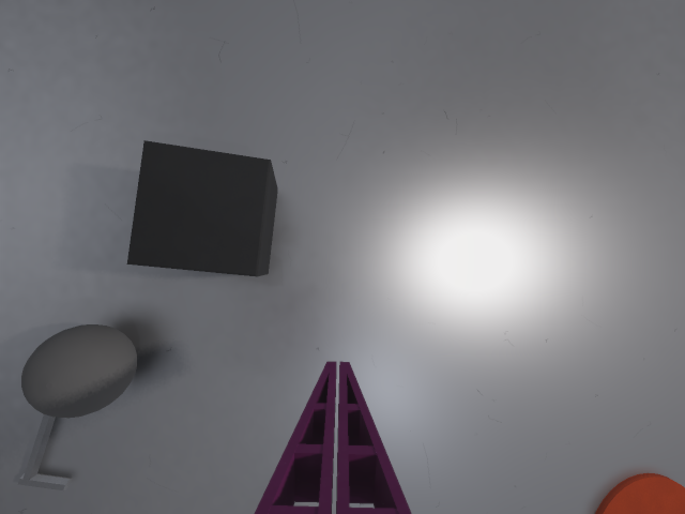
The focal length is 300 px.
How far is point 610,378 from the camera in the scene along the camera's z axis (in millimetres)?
217

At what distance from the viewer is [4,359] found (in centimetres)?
16.0

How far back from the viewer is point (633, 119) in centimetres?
22.8

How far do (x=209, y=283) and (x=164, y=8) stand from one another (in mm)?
168

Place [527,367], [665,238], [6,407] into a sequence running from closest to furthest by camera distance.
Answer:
[6,407]
[527,367]
[665,238]

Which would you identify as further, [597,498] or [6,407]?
[597,498]

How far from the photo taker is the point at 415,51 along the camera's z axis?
0.20 meters

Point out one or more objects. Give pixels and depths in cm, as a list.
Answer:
- ball (79, 371): 13.0 cm
- block (203, 211): 12.8 cm

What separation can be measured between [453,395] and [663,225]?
21.1 cm

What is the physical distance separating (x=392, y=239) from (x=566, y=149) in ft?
0.49

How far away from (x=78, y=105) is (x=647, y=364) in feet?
1.37

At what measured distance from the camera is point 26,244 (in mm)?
164

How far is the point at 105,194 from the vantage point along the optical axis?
0.17m

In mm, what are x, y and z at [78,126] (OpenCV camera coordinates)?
(-151, -74, 170)

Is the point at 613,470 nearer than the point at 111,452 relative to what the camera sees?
No

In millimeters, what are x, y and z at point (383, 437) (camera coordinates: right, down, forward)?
(26, 115, 190)

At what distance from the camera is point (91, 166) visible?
0.17 m

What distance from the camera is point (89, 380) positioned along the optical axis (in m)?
0.13
